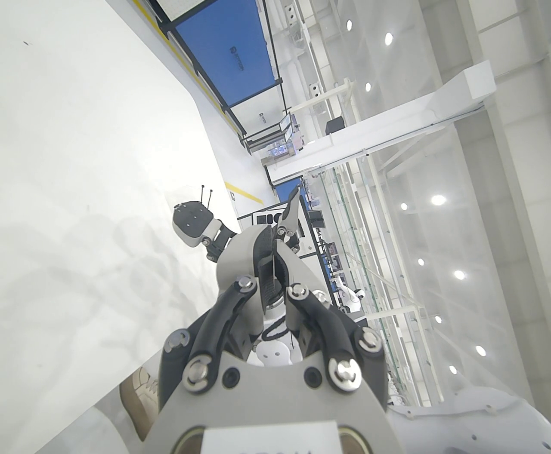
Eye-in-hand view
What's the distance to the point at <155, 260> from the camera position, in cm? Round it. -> ~27 cm
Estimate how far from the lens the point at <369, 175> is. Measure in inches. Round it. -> ~171 in
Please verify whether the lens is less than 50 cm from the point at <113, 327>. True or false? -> true
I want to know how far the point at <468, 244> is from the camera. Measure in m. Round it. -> ~2.81 m
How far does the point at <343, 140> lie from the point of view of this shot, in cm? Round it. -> ~293 cm
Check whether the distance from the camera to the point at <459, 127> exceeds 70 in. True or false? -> true
